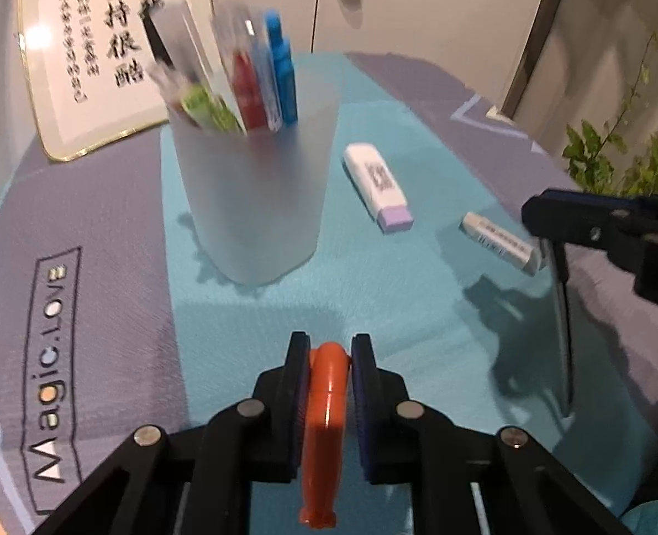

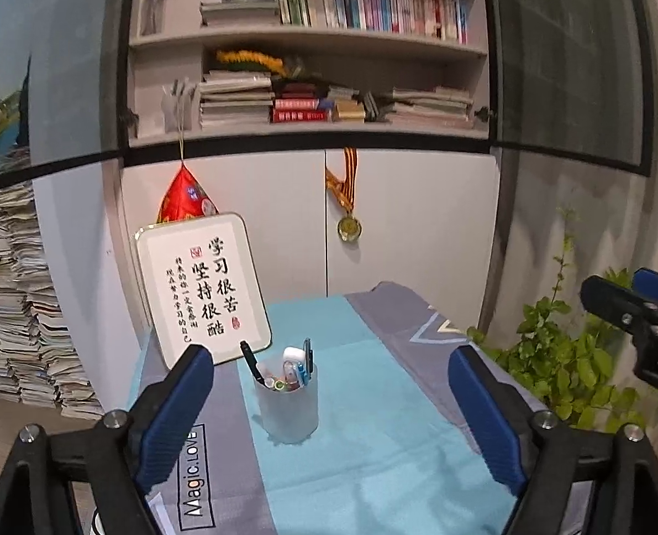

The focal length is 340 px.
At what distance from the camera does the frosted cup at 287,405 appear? I'd say 34.9 centimeters.
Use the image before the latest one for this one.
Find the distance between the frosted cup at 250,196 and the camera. It's 13.0 centimeters away.
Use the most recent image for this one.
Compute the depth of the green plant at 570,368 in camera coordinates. Its depth is about 63.0 centimeters.
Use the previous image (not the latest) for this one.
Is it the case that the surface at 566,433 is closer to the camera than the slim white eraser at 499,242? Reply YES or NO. YES.
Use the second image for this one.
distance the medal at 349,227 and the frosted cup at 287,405 It comes to 57.3 centimeters.
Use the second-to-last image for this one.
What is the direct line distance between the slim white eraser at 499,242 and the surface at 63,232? Around 30.3 centimeters.
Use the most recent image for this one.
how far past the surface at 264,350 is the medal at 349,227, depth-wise Roughly 29.2 centimeters farther from the camera.
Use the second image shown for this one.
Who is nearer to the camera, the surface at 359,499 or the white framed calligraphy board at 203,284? I'd say the surface at 359,499.
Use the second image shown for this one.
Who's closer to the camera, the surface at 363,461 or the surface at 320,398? Looks like the surface at 363,461.
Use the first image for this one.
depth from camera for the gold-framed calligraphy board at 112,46 I'd say 20.7 centimeters.
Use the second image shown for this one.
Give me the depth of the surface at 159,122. Somewhere near 74.5 centimeters.
